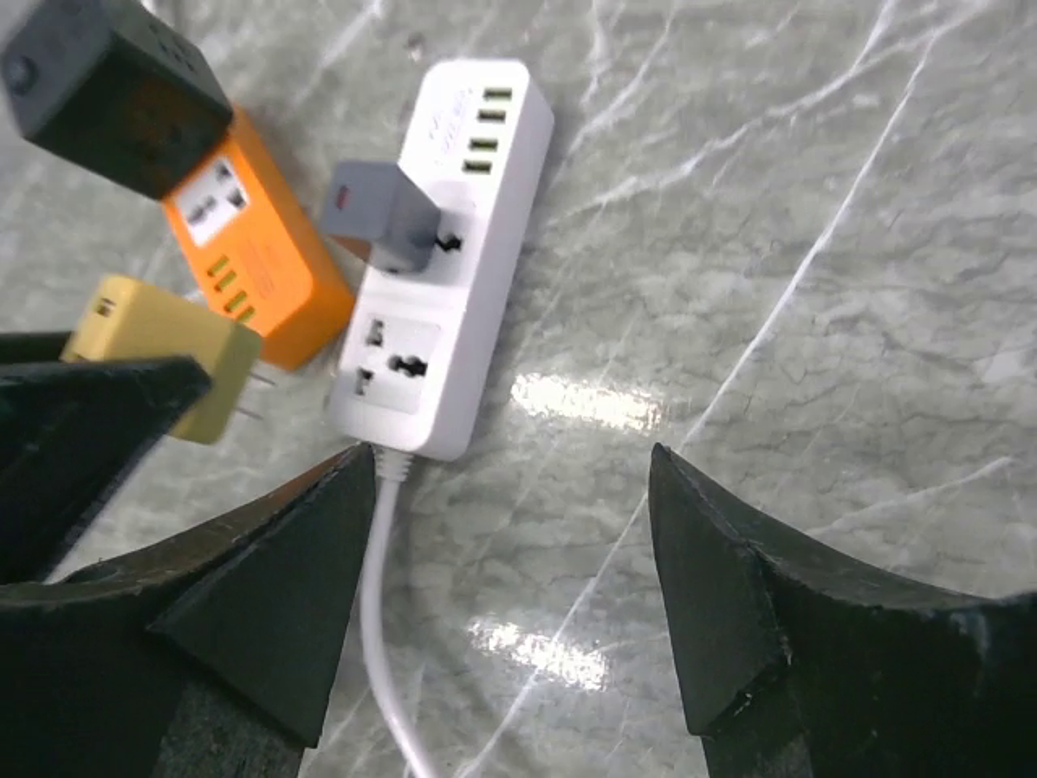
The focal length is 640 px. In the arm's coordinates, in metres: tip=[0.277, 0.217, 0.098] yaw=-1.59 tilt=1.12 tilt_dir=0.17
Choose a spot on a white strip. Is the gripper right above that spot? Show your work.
White strip: at (439, 310)
Going straight down, the gripper lands at: (609, 485)
Offset right in the image ~ -0.055 m
Offset up in the image ~ 0.064 m
Image right, in the arm's axes = (cos(yaw), sin(yaw)) = (cos(-1.59), sin(-1.59)) = (-0.019, -1.000)
Image up, in the arm's axes = (-sin(yaw), cos(yaw)) = (1.000, -0.019)
Move = offset right * image right + offset up * image up = -0.055 * (-0.019, -1.000) + 0.064 * (1.000, -0.019) = (0.065, 0.054) m
Target = tip + move = (0.277, 0.217) + (0.065, 0.054) = (0.342, 0.271) m
Length of the move = sqrt(0.065**2 + 0.054**2) = 0.085 m
Lined up (within 0.02 m)? 0.085 >= 0.02, so no
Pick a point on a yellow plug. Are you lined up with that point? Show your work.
Yellow plug: at (179, 328)
Going straight down, the gripper lands at: (609, 485)
Offset right in the image ~ -0.106 m
Offset up in the image ~ 0.043 m
Image right, in the arm's axes = (cos(yaw), sin(yaw)) = (cos(-1.59), sin(-1.59)) = (-0.019, -1.000)
Image up, in the arm's axes = (-sin(yaw), cos(yaw)) = (1.000, -0.019)
Move = offset right * image right + offset up * image up = -0.106 * (-0.019, -1.000) + 0.043 * (1.000, -0.019) = (0.045, 0.105) m
Target = tip + move = (0.277, 0.217) + (0.045, 0.105) = (0.322, 0.322) m
Length of the move = sqrt(0.045**2 + 0.105**2) = 0.114 m
Lined up (within 0.02 m)? 0.114 >= 0.02, so no
